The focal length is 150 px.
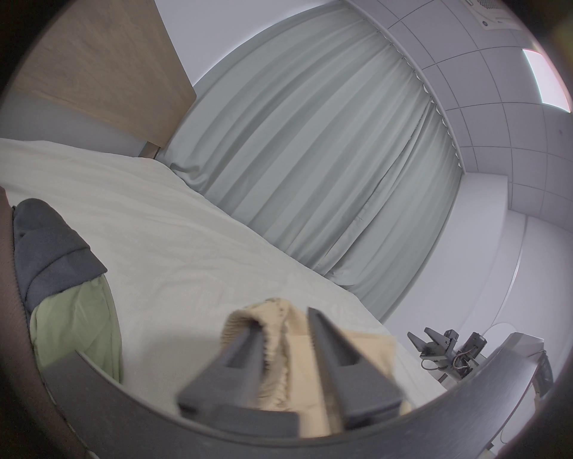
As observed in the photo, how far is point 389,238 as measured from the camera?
1.315 m

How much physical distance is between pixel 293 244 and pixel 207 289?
34.51 inches

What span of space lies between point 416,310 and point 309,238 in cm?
166.4

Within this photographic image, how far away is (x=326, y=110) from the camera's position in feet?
2.912

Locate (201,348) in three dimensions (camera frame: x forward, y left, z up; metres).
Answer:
(0.149, 0.107, -0.149)

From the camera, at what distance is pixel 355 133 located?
3.285ft

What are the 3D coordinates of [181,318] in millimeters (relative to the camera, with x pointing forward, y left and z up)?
(167, 142, -120)

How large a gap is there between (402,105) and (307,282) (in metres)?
1.783

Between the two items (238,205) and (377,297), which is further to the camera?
(377,297)

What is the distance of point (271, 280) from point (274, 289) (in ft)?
0.183

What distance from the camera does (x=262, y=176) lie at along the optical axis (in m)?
0.926

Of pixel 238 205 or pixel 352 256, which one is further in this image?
pixel 352 256

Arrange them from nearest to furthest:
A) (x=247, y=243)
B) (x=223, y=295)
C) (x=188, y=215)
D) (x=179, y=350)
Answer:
(x=179, y=350), (x=223, y=295), (x=188, y=215), (x=247, y=243)

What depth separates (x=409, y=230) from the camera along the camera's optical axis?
1356 millimetres

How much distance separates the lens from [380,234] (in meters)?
1.260

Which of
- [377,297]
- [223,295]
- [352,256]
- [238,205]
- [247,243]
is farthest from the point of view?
[377,297]

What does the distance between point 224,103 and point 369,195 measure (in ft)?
4.042

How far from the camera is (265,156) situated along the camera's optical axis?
3.023 ft

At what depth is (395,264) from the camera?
143.1 cm

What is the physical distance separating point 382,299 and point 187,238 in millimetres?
1948

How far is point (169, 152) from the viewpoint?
70.2cm

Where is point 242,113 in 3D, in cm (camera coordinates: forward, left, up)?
(78.5, 26.9, 71.2)
